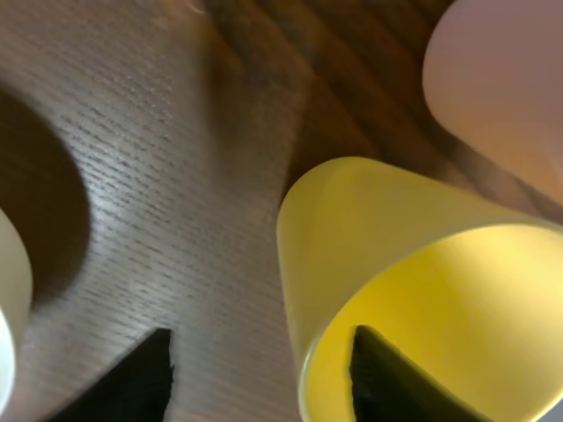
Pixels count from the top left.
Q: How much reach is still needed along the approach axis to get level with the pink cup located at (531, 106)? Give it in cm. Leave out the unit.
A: 1.7
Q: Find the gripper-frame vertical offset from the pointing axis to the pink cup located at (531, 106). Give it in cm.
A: 5.6 up
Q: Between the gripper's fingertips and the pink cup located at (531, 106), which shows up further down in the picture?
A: The gripper's fingertips.
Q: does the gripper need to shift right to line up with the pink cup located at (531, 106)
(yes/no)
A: Yes.
